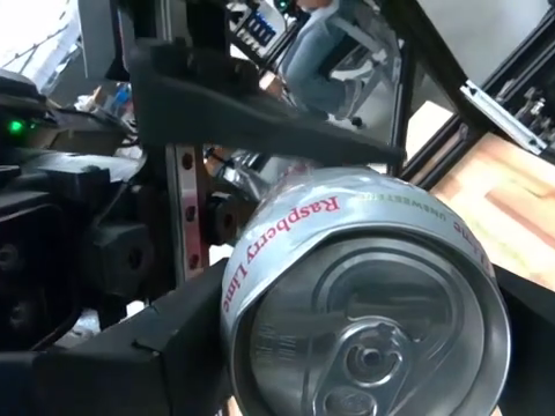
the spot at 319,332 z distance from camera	3 inches.
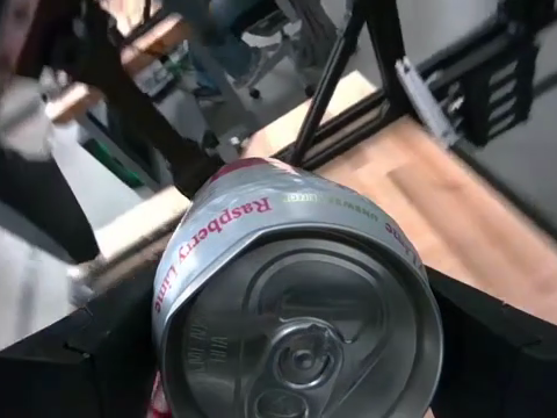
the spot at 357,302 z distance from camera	3 inches.
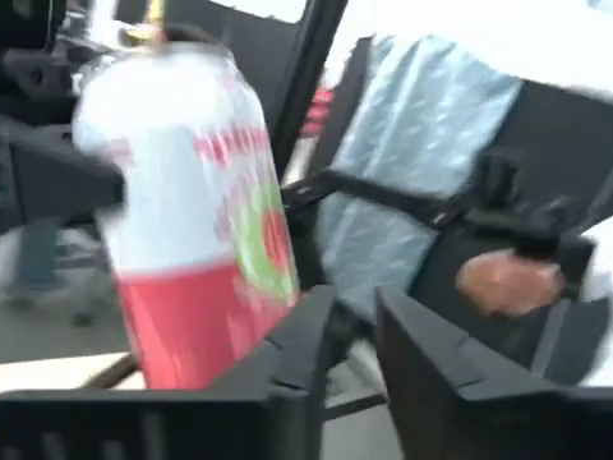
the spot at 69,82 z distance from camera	9 inches.
